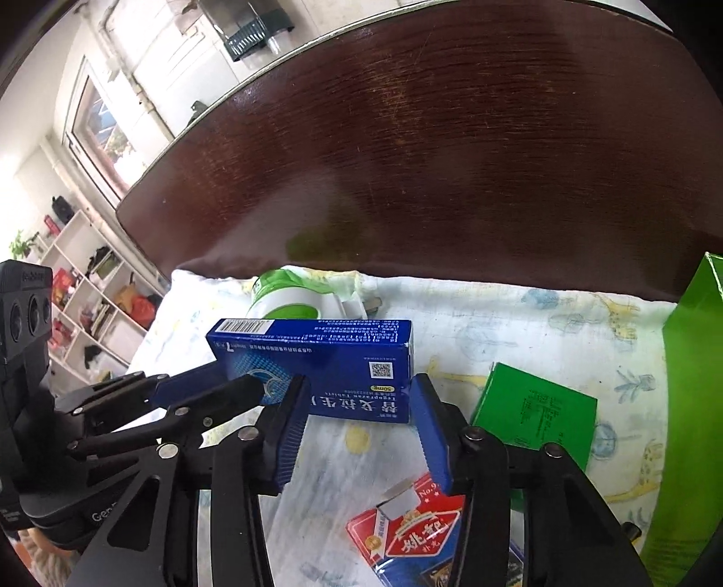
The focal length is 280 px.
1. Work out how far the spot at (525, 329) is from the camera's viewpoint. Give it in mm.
142
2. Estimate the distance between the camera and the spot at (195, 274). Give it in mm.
307
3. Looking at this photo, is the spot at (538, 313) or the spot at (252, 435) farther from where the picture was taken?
spot at (538, 313)
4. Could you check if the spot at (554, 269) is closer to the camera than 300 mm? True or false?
true
